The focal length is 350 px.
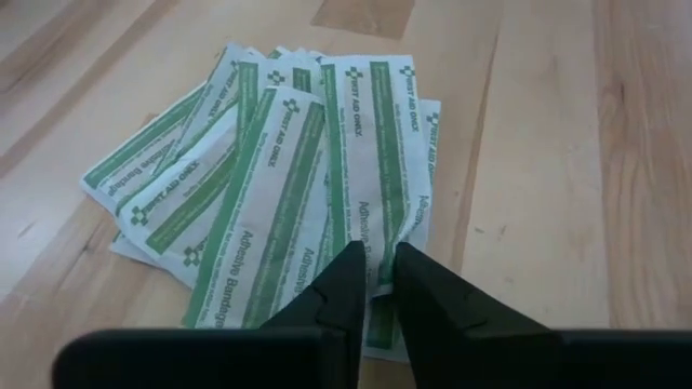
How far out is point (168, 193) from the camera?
0.366ft

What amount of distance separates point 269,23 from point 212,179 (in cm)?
9.1

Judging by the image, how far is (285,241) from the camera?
0.341 feet

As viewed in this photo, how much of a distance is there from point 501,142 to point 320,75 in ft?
0.23

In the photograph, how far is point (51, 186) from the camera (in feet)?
0.41

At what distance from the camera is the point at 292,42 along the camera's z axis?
0.514 feet

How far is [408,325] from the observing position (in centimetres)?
8.9

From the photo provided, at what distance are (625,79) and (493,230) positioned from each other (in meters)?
0.09

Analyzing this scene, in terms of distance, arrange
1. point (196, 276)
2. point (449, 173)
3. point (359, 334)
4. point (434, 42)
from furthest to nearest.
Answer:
point (434, 42), point (449, 173), point (196, 276), point (359, 334)

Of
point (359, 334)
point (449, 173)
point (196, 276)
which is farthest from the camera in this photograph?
point (449, 173)

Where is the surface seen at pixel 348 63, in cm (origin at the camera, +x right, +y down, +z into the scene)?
(0.1, -4.9, 13.0)

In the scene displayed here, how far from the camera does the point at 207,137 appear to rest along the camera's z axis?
0.398 feet

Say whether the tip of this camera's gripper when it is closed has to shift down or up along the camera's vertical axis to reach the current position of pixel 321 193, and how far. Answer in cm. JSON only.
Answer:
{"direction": "up", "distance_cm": 1.9}

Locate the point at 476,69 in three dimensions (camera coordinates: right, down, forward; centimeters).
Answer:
(5.4, -5.2, 14.5)

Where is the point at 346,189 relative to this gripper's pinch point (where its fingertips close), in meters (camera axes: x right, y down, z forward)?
(-0.011, -0.020, 0.002)

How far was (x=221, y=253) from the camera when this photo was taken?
10.1cm

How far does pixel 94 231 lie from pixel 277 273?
0.214 ft

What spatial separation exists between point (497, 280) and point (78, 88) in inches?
7.04

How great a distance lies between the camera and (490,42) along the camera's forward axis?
0.15m

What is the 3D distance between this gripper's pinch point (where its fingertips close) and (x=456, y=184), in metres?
0.04

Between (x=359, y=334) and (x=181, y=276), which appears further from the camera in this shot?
(x=181, y=276)

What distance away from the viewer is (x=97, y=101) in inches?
5.64

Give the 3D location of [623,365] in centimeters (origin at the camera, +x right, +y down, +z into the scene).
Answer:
(2.9, 1.8, 3.6)

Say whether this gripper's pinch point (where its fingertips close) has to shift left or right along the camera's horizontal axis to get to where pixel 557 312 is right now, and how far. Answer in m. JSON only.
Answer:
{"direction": "right", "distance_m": 0.048}

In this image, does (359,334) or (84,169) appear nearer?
(359,334)

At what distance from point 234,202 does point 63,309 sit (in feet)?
0.19

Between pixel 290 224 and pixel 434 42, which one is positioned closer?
pixel 290 224
